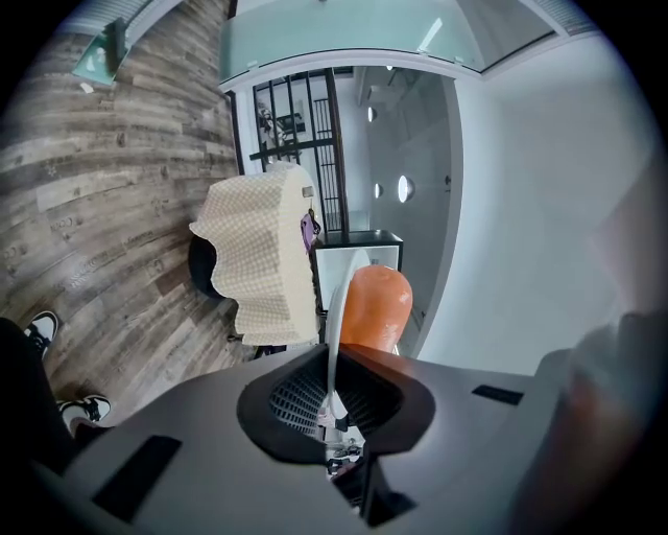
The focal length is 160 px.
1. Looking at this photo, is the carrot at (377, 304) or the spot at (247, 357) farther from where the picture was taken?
the spot at (247, 357)
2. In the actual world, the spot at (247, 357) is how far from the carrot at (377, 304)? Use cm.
158.5cm
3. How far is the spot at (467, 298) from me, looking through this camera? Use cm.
167.9cm
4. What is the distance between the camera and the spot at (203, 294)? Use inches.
31.4in
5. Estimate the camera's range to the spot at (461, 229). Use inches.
52.1in
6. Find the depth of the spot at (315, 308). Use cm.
85.0cm
